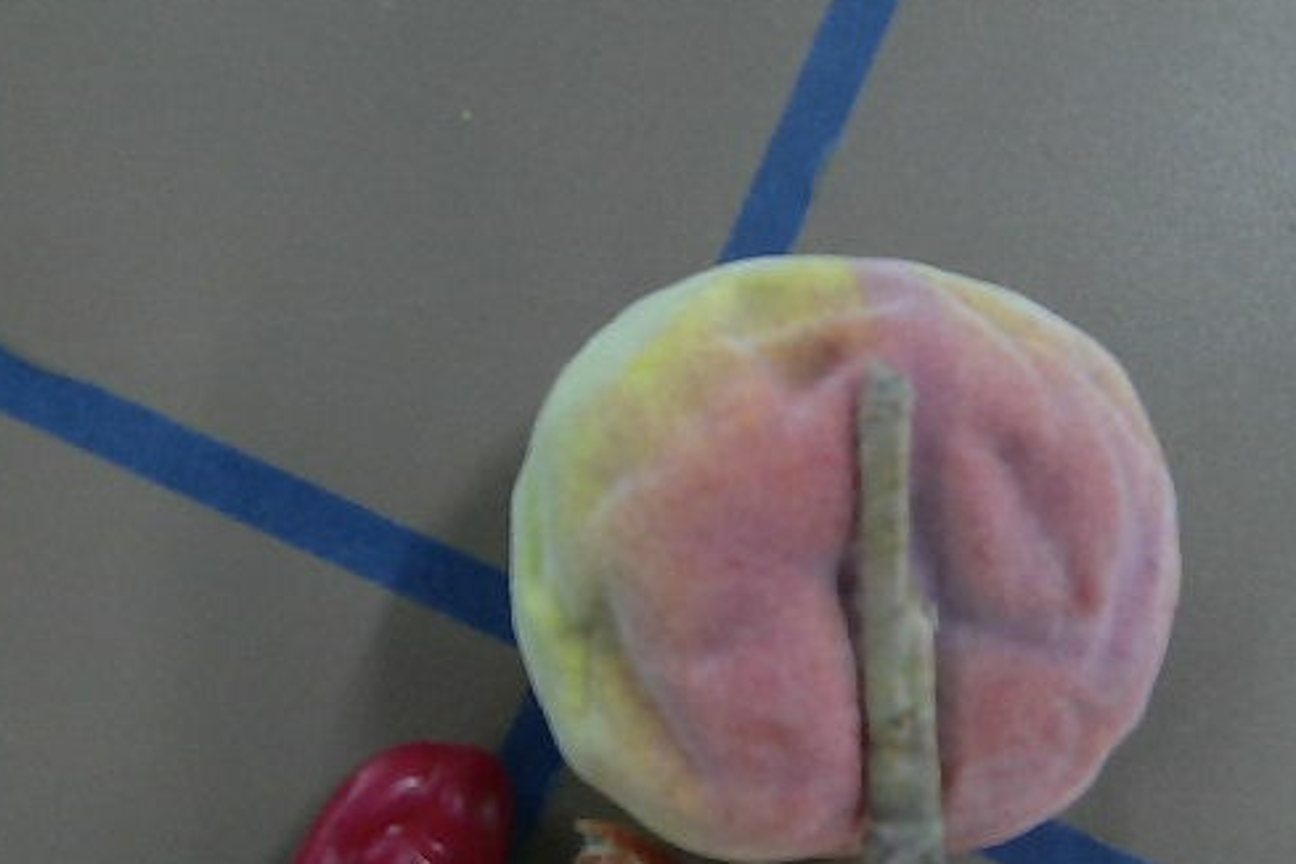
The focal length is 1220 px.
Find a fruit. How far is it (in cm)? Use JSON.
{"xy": [685, 618], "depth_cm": 12.7}
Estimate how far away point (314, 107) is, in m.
0.193
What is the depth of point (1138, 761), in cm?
19.3
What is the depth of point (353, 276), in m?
0.192
